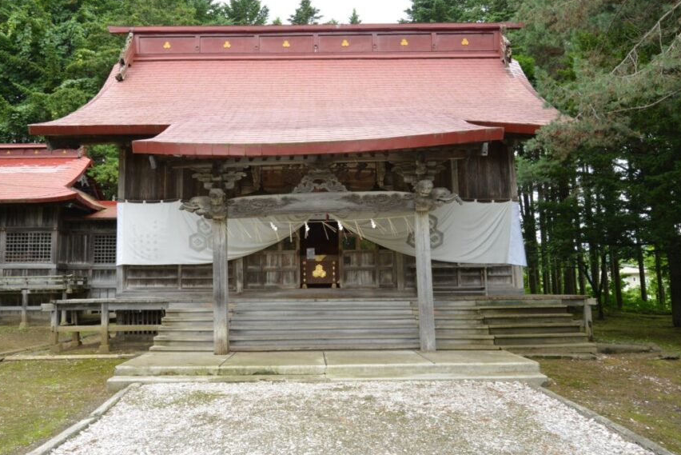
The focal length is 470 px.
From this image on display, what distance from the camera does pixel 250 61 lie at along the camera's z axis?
12.6m

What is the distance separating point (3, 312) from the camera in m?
13.9

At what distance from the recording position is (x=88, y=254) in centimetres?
1529

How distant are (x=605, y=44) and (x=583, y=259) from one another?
378 inches

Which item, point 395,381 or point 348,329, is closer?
point 395,381

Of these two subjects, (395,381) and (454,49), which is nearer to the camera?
(395,381)

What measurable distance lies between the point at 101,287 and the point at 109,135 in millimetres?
7849

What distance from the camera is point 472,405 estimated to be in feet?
18.0

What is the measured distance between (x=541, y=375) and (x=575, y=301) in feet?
10.4

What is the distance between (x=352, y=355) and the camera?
24.4ft

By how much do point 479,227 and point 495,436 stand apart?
5910 millimetres

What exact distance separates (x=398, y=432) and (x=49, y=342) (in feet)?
30.7

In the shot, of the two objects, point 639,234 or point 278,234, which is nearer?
point 278,234

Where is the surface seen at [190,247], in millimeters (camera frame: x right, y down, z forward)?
(-3125, 412, 9686)

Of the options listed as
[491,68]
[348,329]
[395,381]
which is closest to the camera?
[395,381]

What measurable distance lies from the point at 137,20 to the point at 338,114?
18.5 metres

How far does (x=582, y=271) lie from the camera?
16691 millimetres

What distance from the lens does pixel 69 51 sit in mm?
24810

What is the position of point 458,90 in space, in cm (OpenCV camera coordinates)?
(281, -328, 1143)

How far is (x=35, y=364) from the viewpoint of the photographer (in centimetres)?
828

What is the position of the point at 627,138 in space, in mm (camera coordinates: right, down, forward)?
(6111, -1902, 10417)

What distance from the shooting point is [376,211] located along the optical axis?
7.65 m

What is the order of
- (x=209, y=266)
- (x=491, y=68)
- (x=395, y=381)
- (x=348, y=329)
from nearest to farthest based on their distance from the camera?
(x=395, y=381), (x=348, y=329), (x=209, y=266), (x=491, y=68)
